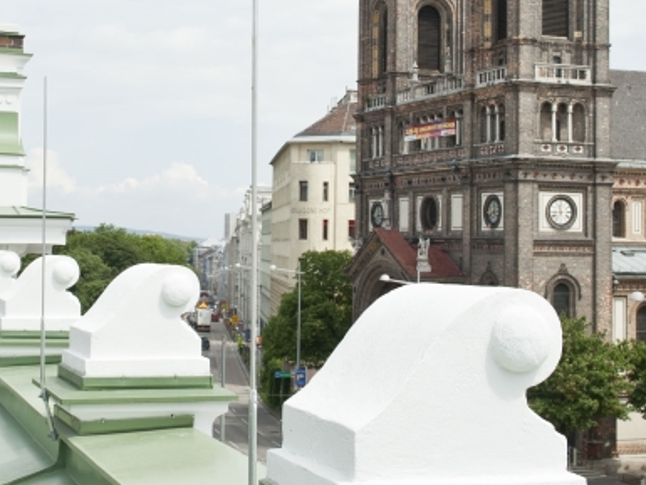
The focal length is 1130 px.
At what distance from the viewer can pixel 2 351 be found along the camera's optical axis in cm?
969

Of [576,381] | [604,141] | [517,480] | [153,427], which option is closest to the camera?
[517,480]

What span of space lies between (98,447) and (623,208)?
202 feet

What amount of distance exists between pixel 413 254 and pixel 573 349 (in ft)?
41.7

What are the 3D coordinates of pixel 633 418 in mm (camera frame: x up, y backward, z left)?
(-8029, -54750, -14259)

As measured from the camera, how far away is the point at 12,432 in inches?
323

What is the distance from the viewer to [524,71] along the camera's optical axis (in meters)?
57.6

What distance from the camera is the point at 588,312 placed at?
191 feet

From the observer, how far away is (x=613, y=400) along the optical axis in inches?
1906

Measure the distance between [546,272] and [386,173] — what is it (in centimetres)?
1530

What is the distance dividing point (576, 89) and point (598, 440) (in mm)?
17797

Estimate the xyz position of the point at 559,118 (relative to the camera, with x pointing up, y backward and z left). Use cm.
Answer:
(643, -5878, -1202)

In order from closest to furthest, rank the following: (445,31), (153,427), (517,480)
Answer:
1. (517,480)
2. (153,427)
3. (445,31)

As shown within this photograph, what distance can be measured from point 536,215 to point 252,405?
2176 inches

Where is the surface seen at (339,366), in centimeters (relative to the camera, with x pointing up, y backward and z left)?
(-47, -442, -6)

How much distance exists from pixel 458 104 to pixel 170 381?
2241 inches

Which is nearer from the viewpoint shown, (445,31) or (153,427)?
(153,427)

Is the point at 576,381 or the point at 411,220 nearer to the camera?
the point at 576,381

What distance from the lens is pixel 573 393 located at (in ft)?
155

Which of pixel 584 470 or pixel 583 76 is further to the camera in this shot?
pixel 583 76

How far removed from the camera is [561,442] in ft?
13.6

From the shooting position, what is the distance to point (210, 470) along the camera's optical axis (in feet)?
19.8

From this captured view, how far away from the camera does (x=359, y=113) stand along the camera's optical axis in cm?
7445
